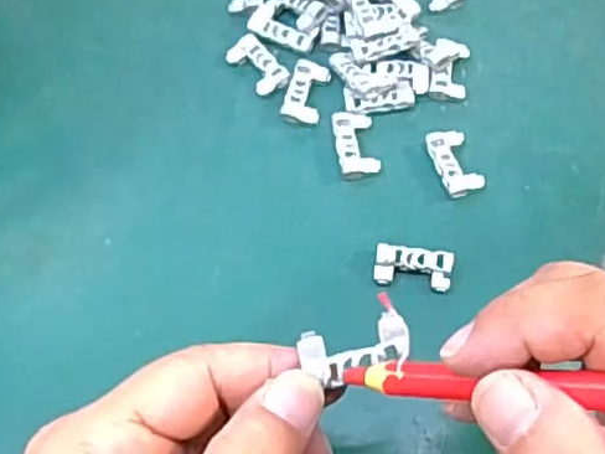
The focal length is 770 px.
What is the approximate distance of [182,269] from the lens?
12.41 inches

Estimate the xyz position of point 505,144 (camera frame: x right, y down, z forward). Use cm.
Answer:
(8.8, -3.6, 32.4)

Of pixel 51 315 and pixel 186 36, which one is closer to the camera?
pixel 51 315

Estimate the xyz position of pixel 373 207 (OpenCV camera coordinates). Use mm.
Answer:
(30, -8, 316)

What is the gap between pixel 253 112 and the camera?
0.344 m

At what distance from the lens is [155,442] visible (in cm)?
20.4

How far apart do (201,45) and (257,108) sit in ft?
0.147

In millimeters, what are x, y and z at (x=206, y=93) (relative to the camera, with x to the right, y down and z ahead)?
(-41, -59, 350)

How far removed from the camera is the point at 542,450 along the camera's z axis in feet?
0.523

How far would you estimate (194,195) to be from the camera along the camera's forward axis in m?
0.329

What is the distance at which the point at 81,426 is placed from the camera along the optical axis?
20.3cm

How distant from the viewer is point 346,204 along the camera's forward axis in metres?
0.319

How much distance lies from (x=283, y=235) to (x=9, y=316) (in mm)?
105

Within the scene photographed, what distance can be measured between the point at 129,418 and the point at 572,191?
19.9 cm

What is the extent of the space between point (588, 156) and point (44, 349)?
0.751 feet

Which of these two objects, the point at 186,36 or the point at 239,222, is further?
the point at 186,36

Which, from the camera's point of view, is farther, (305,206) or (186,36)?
(186,36)

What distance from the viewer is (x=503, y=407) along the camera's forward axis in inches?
6.55

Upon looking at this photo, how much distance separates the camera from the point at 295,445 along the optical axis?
0.201 metres

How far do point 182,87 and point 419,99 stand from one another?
0.345 feet

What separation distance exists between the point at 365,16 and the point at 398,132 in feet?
0.188
